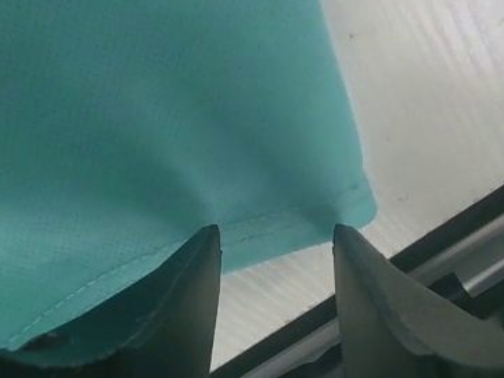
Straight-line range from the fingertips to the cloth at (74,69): 6.8 centimetres.
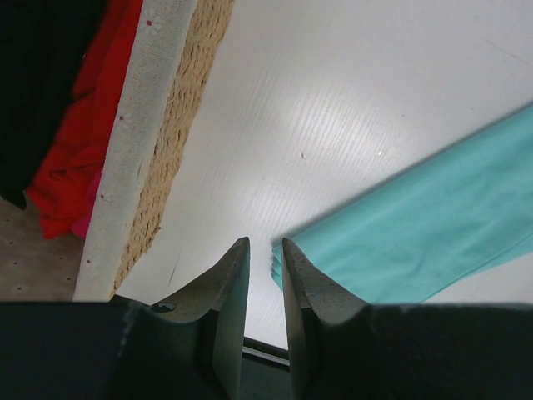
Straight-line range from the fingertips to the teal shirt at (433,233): 30.9 centimetres.
